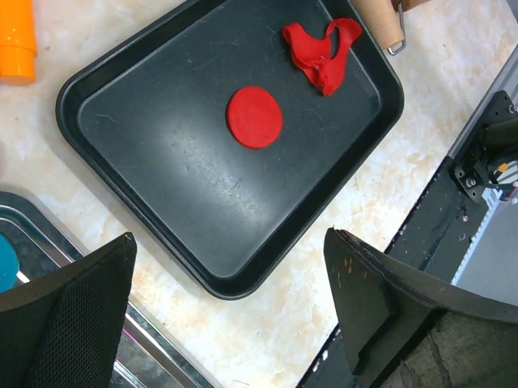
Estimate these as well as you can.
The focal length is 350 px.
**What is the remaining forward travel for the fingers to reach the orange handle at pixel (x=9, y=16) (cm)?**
Approximately 17.6 centimetres.

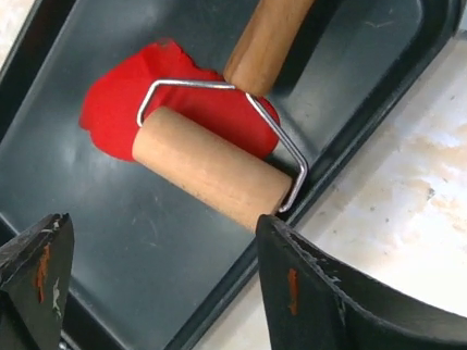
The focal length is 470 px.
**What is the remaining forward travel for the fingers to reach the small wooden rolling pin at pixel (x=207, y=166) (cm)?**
Approximately 9.5 centimetres.

